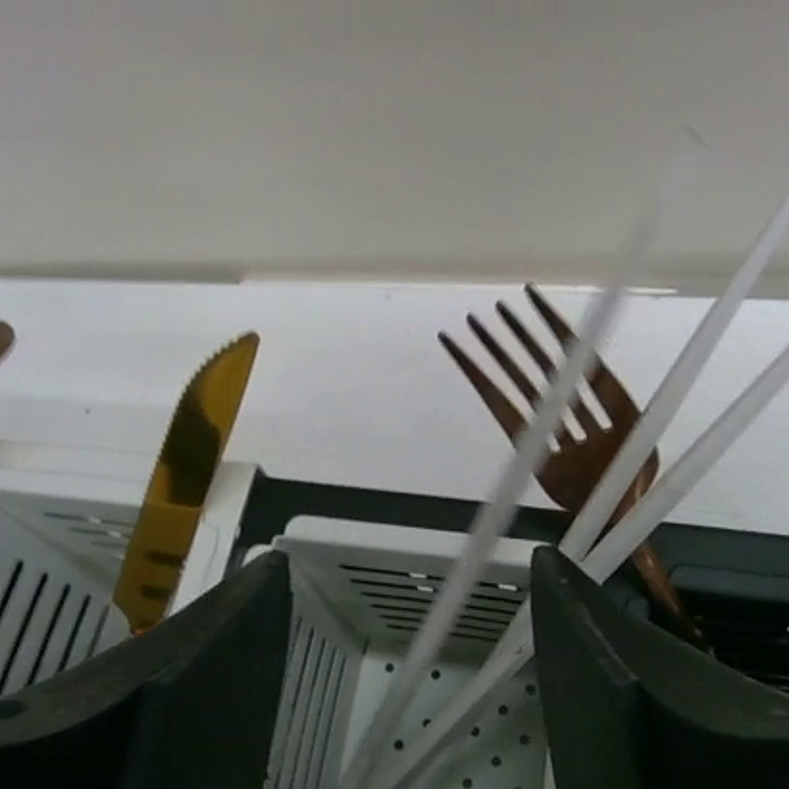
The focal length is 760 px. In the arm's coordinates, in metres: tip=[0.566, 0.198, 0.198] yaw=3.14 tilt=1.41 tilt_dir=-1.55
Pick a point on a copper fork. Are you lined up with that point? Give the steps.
Copper fork: pixel (605, 457)
Going straight down, the gripper lands at: (478, 719)
Offset right in the image ≈ 0.040 m
Offset up in the image ≈ 0.023 m
Image right, in the arm's axes = (cos(yaw), sin(yaw)) = (cos(3.14), sin(3.14)) = (-1.000, 0.002)
Image up, in the arm's axes = (-sin(yaw), cos(yaw)) = (-0.002, -1.000)
Move = offset right * image right + offset up * image up = 0.040 * (-1.000, 0.002) + 0.023 * (-0.002, -1.000) = (-0.040, -0.023) m
New position = tip + move = (0.566, 0.198) + (-0.040, -0.023) = (0.526, 0.175) m
Length of the move = sqrt((-0.040)^2 + (-0.023)^2) = 0.046 m
Lined up (within 0.02 m)? 0.046 >= 0.02, so no
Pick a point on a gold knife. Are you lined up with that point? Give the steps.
Gold knife: pixel (193, 483)
Going straight down, the gripper lands at: (478, 719)
Offset right in the image ≈ -0.060 m
Offset up in the image ≈ 0.035 m
Image right, in the arm's axes = (cos(yaw), sin(yaw)) = (cos(3.14), sin(3.14)) = (-1.000, 0.002)
Image up, in the arm's axes = (-sin(yaw), cos(yaw)) = (-0.002, -1.000)
Move = offset right * image right + offset up * image up = -0.060 * (-1.000, 0.002) + 0.035 * (-0.002, -1.000) = (0.060, -0.035) m
New position = tip + move = (0.566, 0.198) + (0.060, -0.035) = (0.626, 0.163) m
Length of the move = sqrt(0.060^2 + (-0.035)^2) = 0.069 m
Lined up (within 0.02 m)? 0.069 >= 0.02, so no
